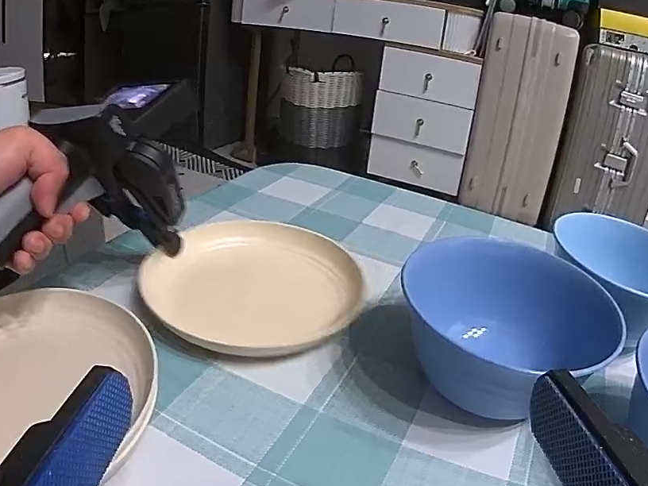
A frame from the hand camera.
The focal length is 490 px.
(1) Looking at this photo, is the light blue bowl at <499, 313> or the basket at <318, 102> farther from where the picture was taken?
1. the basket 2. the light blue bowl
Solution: 1.
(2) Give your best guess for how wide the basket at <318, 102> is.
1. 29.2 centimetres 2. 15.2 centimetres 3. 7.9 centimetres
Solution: 1.
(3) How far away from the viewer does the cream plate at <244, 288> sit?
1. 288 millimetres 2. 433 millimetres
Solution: 2.
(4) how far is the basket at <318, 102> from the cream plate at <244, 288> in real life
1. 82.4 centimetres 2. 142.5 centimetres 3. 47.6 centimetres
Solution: 2.
